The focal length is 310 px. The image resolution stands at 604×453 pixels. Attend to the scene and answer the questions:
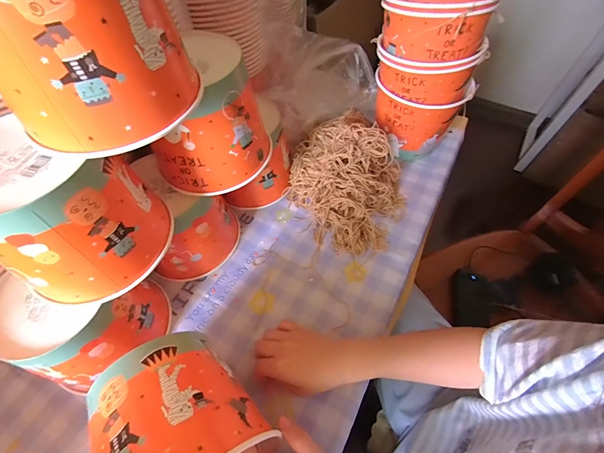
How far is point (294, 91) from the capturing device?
1.958ft

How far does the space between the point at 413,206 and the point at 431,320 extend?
213 millimetres

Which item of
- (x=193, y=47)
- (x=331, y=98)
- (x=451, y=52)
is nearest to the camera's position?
(x=193, y=47)

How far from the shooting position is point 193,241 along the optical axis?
0.428 meters

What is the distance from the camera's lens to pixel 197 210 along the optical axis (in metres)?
0.413

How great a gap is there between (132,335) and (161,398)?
0.453 feet

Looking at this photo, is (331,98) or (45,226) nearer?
(45,226)

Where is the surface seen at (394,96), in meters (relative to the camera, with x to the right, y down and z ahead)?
(0.158, -0.223, 0.521)

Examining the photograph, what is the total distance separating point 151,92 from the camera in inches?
9.36

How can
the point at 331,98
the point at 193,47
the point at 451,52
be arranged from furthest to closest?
the point at 331,98
the point at 451,52
the point at 193,47

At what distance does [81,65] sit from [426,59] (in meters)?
0.446

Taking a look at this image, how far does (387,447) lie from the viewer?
0.559m

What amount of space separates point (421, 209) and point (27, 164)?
0.537 meters

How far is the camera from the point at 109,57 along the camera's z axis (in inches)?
8.18

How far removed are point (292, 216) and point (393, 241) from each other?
179 millimetres

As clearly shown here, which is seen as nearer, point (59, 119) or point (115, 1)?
point (115, 1)

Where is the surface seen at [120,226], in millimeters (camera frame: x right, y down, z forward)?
(-175, 0, 293)

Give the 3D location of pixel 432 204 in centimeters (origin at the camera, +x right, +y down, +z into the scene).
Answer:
(23.9, -4.1, 55.8)

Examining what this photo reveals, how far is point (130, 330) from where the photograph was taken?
37.3 centimetres

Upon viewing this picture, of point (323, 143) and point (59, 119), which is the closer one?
point (59, 119)

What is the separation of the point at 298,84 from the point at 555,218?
2.644 ft

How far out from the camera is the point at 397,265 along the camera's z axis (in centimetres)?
49.0

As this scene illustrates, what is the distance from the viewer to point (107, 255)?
293 millimetres
